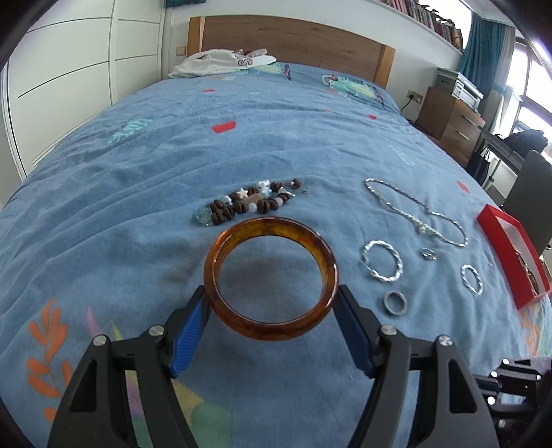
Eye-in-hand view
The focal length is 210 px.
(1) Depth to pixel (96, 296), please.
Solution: 10.3cm
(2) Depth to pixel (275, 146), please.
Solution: 25.5cm
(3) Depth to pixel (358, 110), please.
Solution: 60.1cm
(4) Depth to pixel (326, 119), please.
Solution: 41.2cm
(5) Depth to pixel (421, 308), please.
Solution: 13.1cm
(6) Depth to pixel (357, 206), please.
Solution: 19.8cm
